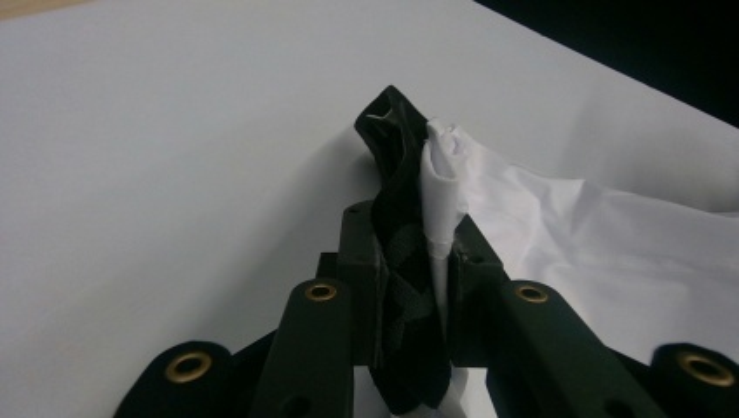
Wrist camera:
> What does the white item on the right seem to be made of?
It seems to be made of thin, smooth fabric.
> Checking: how far is the surface at (77, 39) from my camera right now?
Close to 23.4 centimeters.
> Of the two, the point at pixel (398, 227) and the surface at (206, 183), which is closest to the camera?
That would be the point at pixel (398, 227).
> How much is the distance from the surface at (513, 242) to the point at pixel (398, 227)?
About 12.7 centimeters, straight-line.
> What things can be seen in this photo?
A black gripper, a folded dark strip, some white material and a pale surface are in view.
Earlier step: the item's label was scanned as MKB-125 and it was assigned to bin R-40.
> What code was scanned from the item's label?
MKB-125
> The surface at (77, 39) and the surface at (691, 100): distance?
Roughly 55.0 centimeters.
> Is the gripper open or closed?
The gripper is closed on what's between its jaws.
